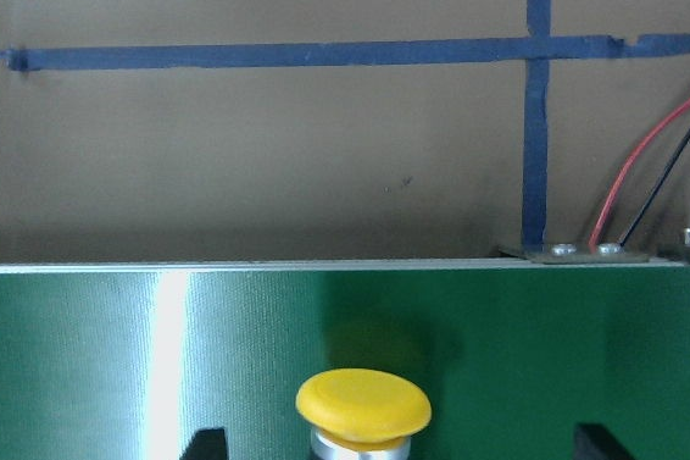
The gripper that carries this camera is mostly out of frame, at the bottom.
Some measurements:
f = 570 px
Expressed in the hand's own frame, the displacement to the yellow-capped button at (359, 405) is 0.4 in to the left, 0.3 in up and 0.3 in forward.
